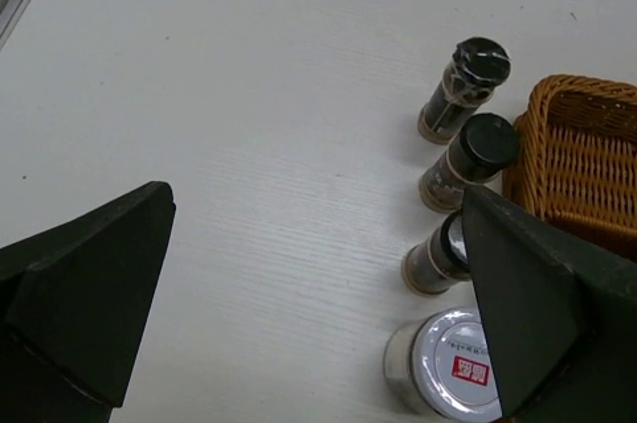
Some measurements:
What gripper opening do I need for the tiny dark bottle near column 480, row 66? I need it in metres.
My estimate is 0.035 metres.
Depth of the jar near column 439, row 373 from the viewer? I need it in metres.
Maybe 0.282 metres.
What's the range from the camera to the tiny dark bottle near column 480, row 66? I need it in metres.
Depth: 0.360 metres.
